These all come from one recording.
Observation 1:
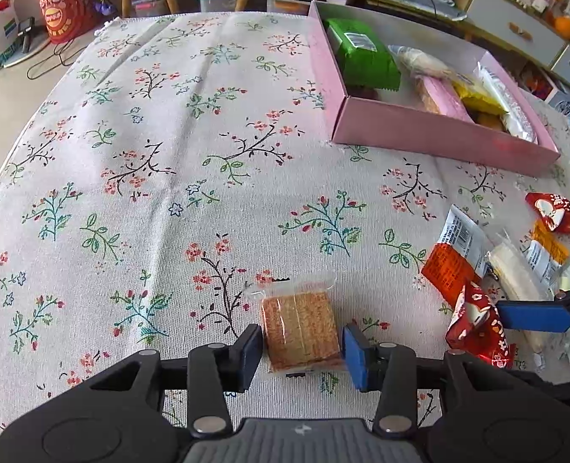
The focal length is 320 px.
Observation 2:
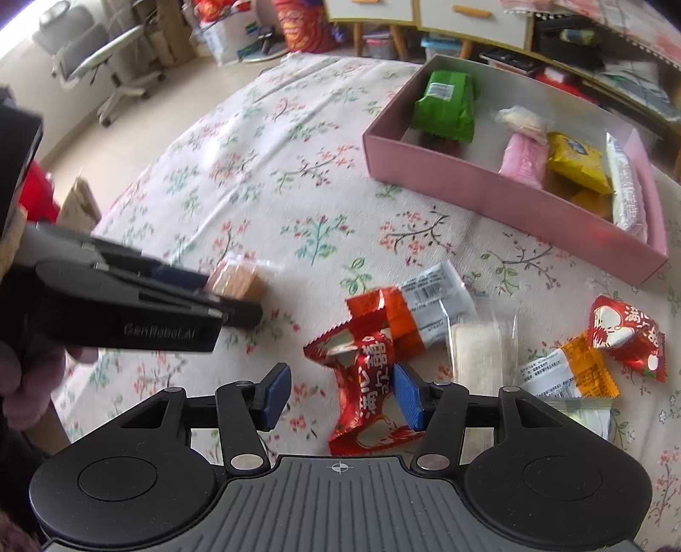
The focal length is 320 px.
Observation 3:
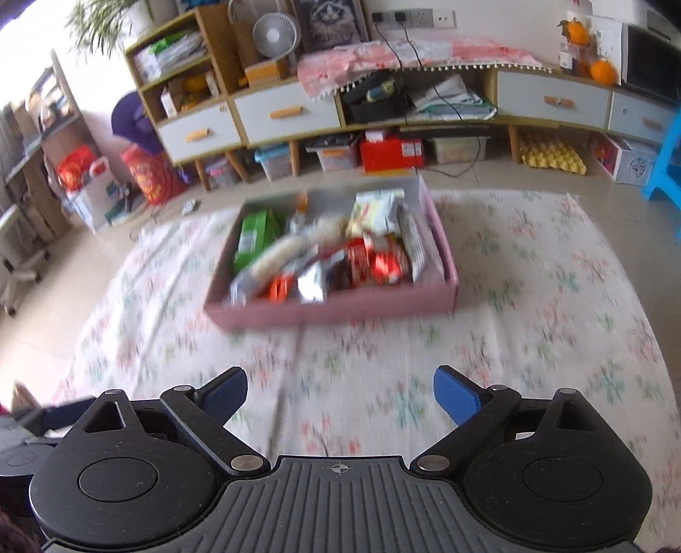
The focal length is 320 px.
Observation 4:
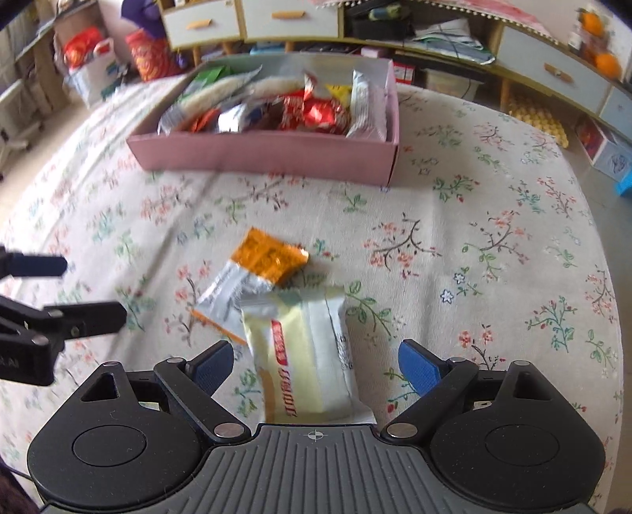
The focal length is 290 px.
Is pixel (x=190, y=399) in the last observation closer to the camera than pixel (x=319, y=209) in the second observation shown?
Yes

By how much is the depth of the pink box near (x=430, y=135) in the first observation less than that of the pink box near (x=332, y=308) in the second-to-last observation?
7.3 cm

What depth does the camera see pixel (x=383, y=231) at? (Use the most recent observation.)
Approx. 21.1 cm

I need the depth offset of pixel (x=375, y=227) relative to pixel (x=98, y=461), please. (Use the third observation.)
Approx. 28.2 cm

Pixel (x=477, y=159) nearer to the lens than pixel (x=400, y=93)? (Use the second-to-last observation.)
No

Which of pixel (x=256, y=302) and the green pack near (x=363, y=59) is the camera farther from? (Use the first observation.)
The green pack near (x=363, y=59)

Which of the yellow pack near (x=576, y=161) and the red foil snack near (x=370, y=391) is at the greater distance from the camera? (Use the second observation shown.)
The yellow pack

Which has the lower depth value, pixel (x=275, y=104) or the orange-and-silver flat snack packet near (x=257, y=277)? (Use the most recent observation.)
The orange-and-silver flat snack packet near (x=257, y=277)

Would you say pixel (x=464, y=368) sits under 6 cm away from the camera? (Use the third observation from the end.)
No

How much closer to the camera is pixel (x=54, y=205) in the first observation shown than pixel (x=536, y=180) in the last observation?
5.4 cm

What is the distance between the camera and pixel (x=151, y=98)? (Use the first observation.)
Approx. 24.1 cm

